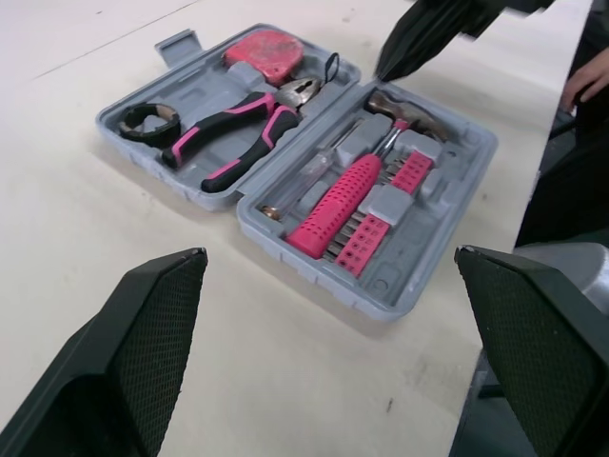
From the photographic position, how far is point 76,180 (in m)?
0.251

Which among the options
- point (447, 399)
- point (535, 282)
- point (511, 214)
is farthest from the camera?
point (511, 214)

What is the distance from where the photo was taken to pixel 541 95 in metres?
0.386

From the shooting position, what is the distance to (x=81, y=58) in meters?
0.333

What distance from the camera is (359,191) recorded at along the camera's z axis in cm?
25.2

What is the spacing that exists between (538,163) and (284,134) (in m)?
0.222

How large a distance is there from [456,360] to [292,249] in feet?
0.369

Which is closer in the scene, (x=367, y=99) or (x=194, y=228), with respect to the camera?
(x=194, y=228)

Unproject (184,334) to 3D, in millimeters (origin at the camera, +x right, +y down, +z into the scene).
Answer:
(-28, 24, 86)

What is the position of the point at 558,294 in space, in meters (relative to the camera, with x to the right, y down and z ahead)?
(0.046, 0.012, 0.067)

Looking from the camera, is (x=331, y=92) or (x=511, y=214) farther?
(x=331, y=92)

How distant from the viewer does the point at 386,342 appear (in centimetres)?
21.1

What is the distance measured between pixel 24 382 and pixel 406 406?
19.2cm

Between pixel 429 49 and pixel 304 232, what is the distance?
0.147 m

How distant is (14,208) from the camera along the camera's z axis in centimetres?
23.4

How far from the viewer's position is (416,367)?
205 millimetres

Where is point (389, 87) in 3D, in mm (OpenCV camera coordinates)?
(75, -127, 325)

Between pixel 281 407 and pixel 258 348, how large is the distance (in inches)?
1.24

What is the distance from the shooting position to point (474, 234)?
264 millimetres

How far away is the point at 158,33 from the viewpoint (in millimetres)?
371

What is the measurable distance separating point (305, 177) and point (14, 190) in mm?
192

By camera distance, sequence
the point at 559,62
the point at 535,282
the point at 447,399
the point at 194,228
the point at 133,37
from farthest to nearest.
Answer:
the point at 559,62, the point at 133,37, the point at 194,228, the point at 447,399, the point at 535,282

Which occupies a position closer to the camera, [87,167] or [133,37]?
[87,167]
